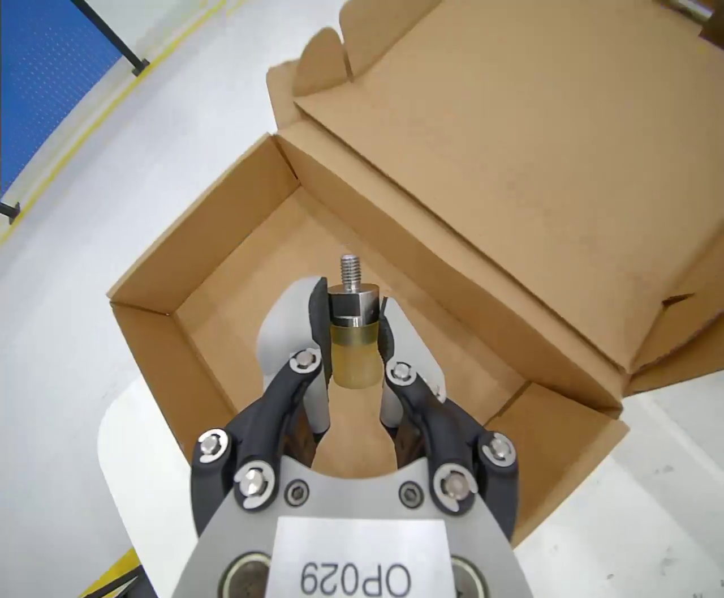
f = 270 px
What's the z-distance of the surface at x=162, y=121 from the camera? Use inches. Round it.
It's 61 inches away.
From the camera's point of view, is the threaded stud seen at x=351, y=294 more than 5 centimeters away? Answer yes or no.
Yes
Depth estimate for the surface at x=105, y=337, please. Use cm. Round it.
Maybe 125 centimeters.
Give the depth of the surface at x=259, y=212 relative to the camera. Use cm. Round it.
Approximately 28 centimeters.
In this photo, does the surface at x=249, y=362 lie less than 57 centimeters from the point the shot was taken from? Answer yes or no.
Yes
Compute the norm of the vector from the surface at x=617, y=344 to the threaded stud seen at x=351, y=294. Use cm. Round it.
roughly 14 centimeters
